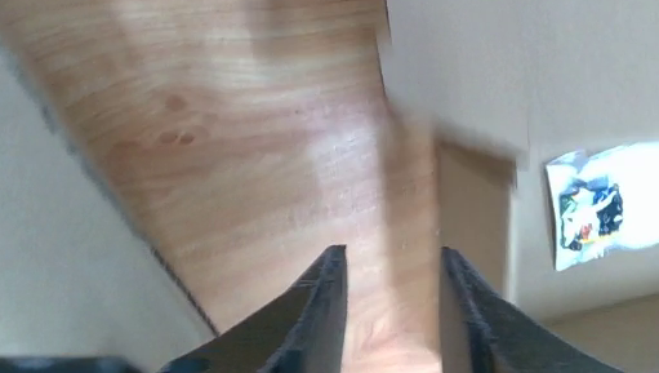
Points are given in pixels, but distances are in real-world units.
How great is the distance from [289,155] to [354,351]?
0.270 feet

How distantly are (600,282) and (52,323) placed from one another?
8.33 inches

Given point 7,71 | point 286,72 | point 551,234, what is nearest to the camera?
point 7,71

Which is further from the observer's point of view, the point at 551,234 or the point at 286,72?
the point at 551,234

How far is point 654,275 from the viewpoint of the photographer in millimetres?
242

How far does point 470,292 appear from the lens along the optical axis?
109 mm

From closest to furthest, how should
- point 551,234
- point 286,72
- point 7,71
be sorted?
point 7,71, point 286,72, point 551,234

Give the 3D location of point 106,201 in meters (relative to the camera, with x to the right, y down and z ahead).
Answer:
(-0.066, 0.005, 0.175)

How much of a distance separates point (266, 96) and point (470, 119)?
6.7 centimetres

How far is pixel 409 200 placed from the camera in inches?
8.13

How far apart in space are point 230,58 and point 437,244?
10.3 centimetres

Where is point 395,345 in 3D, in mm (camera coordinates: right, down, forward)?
(27, 64, 221)

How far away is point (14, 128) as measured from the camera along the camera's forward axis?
0.163 m

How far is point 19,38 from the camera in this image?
0.524 feet

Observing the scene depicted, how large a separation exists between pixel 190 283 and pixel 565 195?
5.69 inches

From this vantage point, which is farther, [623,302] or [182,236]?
[623,302]

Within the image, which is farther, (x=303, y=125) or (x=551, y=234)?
(x=551, y=234)

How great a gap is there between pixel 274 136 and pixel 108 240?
59 mm

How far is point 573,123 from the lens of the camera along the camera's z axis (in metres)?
0.153

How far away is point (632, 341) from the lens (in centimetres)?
21.9

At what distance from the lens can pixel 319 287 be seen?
4.47 inches

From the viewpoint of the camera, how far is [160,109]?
0.174 metres

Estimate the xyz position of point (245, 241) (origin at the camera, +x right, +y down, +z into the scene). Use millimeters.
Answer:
(-28, 19, 192)
